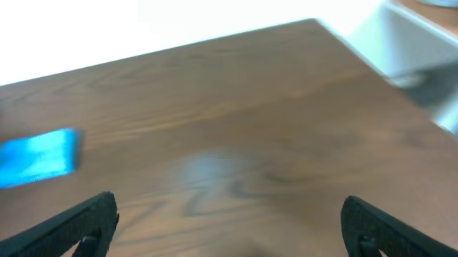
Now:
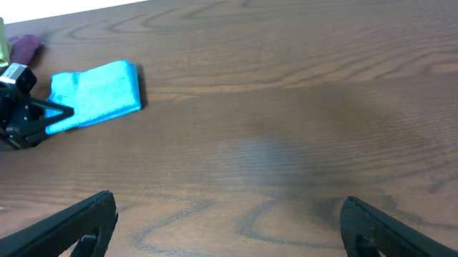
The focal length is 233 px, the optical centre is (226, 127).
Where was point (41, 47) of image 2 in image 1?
out of view
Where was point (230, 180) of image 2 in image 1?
[168, 187]
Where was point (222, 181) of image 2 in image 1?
[163, 189]
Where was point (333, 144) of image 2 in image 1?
[231, 152]
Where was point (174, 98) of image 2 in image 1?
[120, 140]
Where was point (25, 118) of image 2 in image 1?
out of view
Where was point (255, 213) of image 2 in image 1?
[187, 203]
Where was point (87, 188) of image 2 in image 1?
hidden
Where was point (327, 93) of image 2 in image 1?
[225, 121]
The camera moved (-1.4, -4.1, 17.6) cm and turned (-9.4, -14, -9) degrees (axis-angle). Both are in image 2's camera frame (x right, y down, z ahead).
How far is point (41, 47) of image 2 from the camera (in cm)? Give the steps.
Match in image 1: out of view, so can't triangulate
Depth by eye ≈ 56.3 cm
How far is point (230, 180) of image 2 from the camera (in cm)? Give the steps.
Match in image 1: (168, 187)
Lens distortion: small
Without the rotation = (168, 187) rotated by (9.4, 14, 9) degrees = (221, 141)
Parallax in y = 141 - 180 = -39 px
Pixels from centre = 141 - 127 = 14 px
Depth = (focal length · move down - pixels from centre · move ahead) / parallax = (233 · (-4.1) - 14 · 17.6) / (-39) = (-955.3 - 246.4) / (-39) = -1201.7 / (-39) = 30.8 cm
